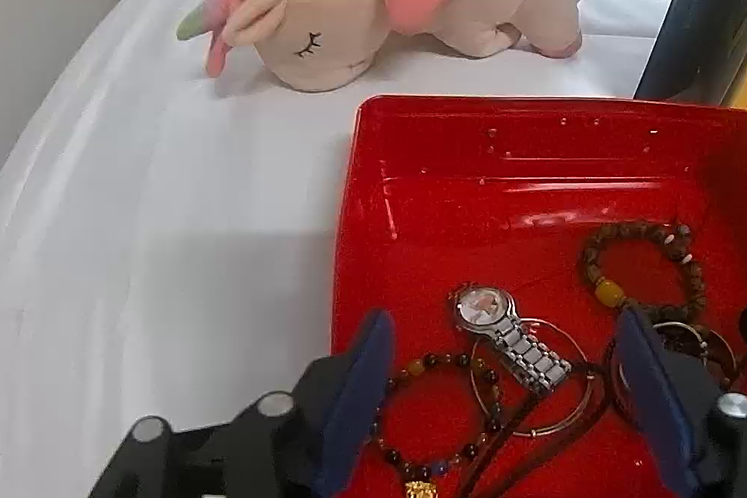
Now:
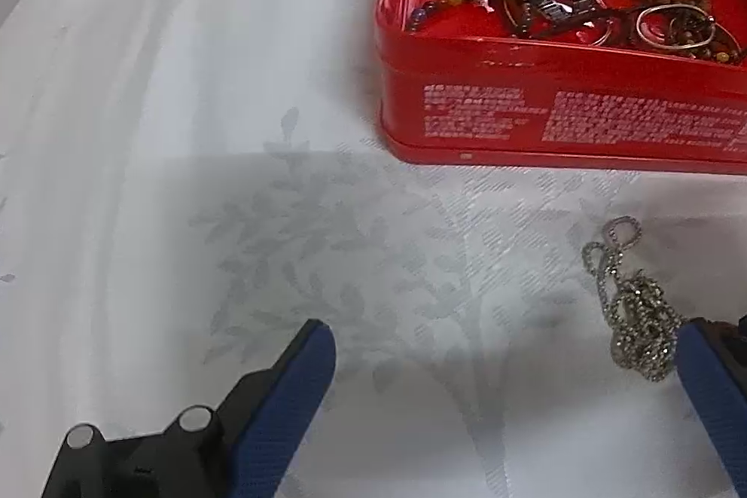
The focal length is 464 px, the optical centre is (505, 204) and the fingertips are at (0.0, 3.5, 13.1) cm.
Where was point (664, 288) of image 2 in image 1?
out of view
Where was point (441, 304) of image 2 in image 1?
out of view
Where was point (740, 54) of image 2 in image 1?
[737, 366]
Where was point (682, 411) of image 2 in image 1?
out of view
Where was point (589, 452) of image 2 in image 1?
out of view
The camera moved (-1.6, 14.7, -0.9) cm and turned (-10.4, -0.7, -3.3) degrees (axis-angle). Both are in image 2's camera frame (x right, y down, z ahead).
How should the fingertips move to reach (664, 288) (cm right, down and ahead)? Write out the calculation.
In image 1: out of view, so can't triangulate
Depth: about 17.4 cm
Right of the camera: about 6.3 cm
Down from the camera: about 3.3 cm
Offset = (right, down, depth) - fingertips = (6.3, 3.3, 17.4) - (0.0, 3.5, 13.1) = (6.3, -0.2, 4.3) cm
Is that point where the fingertips would close? no
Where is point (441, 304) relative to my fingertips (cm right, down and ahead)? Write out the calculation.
In image 1: out of view, so can't triangulate
Depth: about 15.9 cm
Right of the camera = (x - centre x) * depth / focal length = (441 - 505) * 15.9 / 464 = -2.2 cm
Down from the camera = (y - centre y) * depth / focal length = (304 - 204) * 15.9 / 464 = 3.4 cm
Offset = (right, down, depth) - fingertips = (-2.2, 3.4, 15.9) - (0.0, 3.5, 13.1) = (-2.2, -0.1, 2.8) cm
Is that point where the fingertips would close? no
